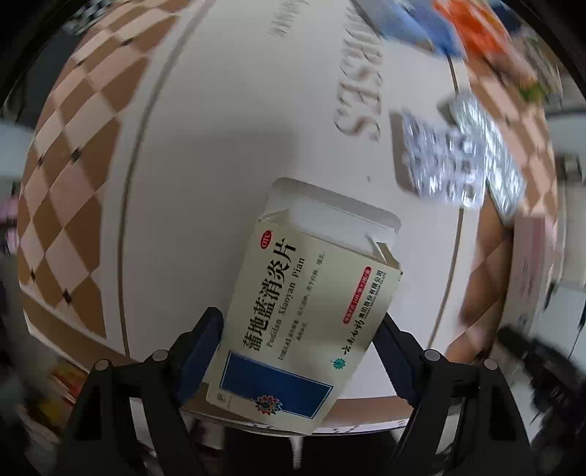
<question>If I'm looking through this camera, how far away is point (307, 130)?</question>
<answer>I'd say 0.12 m.</answer>
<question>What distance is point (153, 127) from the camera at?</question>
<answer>It's roughly 0.11 m from the lens.</answer>
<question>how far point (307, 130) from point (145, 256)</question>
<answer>Just about 0.12 m.</answer>
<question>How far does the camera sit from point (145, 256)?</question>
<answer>Approximately 0.11 m.</answer>
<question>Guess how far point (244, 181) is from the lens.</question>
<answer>0.12 m, roughly.</answer>
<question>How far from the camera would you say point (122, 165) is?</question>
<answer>Maybe 0.11 m.</answer>
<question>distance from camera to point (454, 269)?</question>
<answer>0.13 m from the camera.</answer>
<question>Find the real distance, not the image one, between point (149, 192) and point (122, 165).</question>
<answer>~0.03 m</answer>
